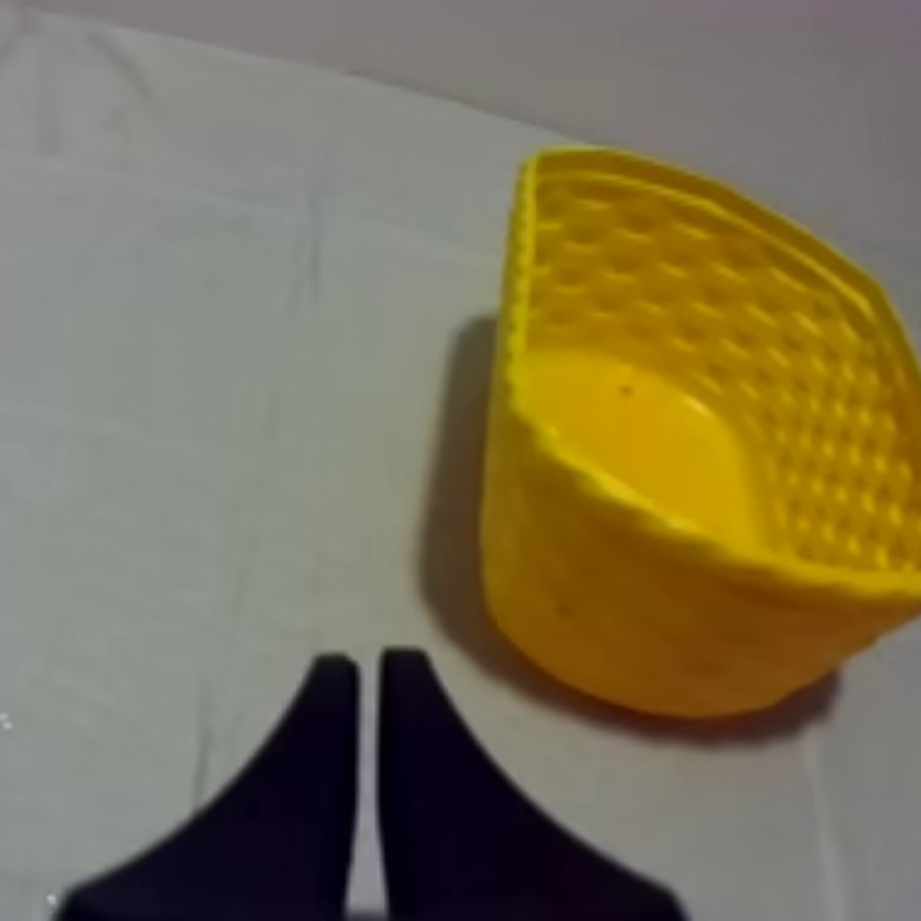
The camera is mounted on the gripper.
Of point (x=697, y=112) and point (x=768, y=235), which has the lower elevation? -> Of point (x=697, y=112) and point (x=768, y=235), point (x=697, y=112) is lower.
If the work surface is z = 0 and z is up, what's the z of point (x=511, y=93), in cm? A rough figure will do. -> Point (x=511, y=93) is 2 centimeters above the work surface.
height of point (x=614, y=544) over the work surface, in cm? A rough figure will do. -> Relative to the work surface, the height of point (x=614, y=544) is 8 centimeters.
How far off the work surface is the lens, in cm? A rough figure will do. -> The lens's height over the work surface is 26 centimeters.
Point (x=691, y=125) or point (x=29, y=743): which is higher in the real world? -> The one that's higher is point (x=691, y=125).
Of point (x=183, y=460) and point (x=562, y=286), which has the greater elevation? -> The one that's higher is point (x=562, y=286).
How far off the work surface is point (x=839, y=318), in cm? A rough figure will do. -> Measured up from the work surface, point (x=839, y=318) is at 8 centimeters.
